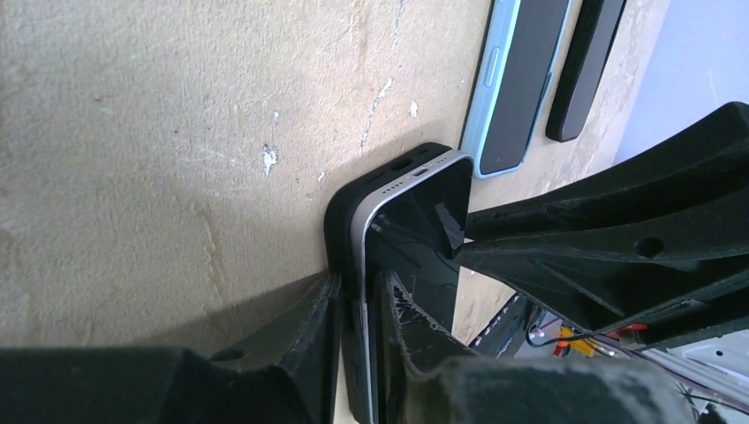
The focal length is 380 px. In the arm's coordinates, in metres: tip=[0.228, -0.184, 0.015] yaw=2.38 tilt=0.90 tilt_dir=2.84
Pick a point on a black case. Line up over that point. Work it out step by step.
Black case: pixel (351, 193)
Going straight down, the gripper lands at: (338, 267)
Error right in the picture ≈ 0.000 m
Error up in the picture ≈ 0.036 m
Picture right, in the arm's axes = (cos(yaw), sin(yaw)) = (cos(2.38), sin(2.38)) = (-0.724, 0.690)
Picture up, in the arm's axes = (-sin(yaw), cos(yaw)) = (-0.690, -0.724)
Move = error right × picture right + error up × picture up = 0.000 × (-0.724, 0.690) + 0.036 × (-0.690, -0.724) = (-0.025, -0.026) m
Target = tip + move = (0.228, -0.184) + (-0.025, -0.026) = (0.203, -0.210) m
Distance to move = √((-0.025)² + (-0.026)²) = 0.036 m
Lined up before moving (within 0.02 m)? 0.036 ≥ 0.02, so no
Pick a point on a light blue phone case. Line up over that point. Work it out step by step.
Light blue phone case: pixel (482, 110)
Going straight down, the gripper lands at: (338, 267)
Error right in the picture ≈ 0.089 m
Error up in the picture ≈ 0.052 m
Picture right, in the arm's axes = (cos(yaw), sin(yaw)) = (cos(2.38), sin(2.38)) = (-0.724, 0.690)
Picture up, in the arm's axes = (-sin(yaw), cos(yaw)) = (-0.690, -0.724)
Move = error right × picture right + error up × picture up = 0.089 × (-0.724, 0.690) + 0.052 × (-0.690, -0.724) = (-0.100, 0.024) m
Target = tip + move = (0.228, -0.184) + (-0.100, 0.024) = (0.128, -0.160) m
Distance to move = √((-0.100)² + 0.024²) = 0.103 m
Lined up before moving (within 0.02 m)? 0.103 ≥ 0.02, so no
